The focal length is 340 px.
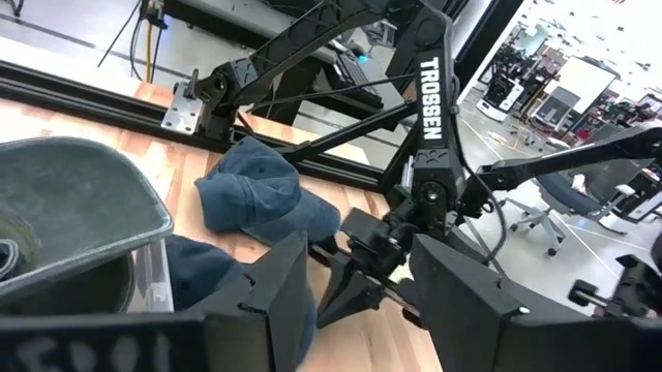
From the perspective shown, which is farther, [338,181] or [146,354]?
[338,181]

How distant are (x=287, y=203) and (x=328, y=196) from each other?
0.160m

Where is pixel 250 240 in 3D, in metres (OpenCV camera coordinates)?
(-0.116, 0.071, 0.466)

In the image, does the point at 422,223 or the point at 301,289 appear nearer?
the point at 301,289

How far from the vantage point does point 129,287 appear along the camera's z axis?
22.5cm

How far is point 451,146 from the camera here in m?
0.394

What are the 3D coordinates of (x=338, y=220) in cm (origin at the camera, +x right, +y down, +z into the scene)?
(0.7, 4.7, 49.9)

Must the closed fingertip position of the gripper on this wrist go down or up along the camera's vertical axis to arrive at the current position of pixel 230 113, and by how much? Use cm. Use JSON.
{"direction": "up", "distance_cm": 14.7}

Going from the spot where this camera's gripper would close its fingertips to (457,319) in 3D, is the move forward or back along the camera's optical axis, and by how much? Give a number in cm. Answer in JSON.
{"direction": "back", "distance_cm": 3.4}

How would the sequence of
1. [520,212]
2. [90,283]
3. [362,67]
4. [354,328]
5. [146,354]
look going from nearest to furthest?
[146,354] < [90,283] < [354,328] < [362,67] < [520,212]

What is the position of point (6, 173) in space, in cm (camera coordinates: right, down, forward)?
(-22.3, -1.1, 22.6)

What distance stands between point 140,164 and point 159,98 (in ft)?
0.631

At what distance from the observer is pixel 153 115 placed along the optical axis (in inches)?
22.21

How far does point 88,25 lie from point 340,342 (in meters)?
2.912

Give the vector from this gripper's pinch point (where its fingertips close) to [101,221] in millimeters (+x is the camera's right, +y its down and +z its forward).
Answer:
(-180, 5, 133)

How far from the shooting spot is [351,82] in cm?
88.6

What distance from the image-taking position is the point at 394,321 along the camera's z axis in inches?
18.00

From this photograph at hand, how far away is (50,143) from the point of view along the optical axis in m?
0.235

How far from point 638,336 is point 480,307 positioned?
31 mm

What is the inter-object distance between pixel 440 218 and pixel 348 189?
0.924 feet

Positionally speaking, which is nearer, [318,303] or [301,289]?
[301,289]

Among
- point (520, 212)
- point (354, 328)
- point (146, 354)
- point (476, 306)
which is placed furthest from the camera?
point (520, 212)

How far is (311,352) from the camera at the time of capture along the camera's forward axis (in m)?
0.369

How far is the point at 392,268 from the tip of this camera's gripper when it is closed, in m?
0.307

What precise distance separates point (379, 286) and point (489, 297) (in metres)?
0.338

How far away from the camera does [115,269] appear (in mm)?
231

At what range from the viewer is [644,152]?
606 millimetres
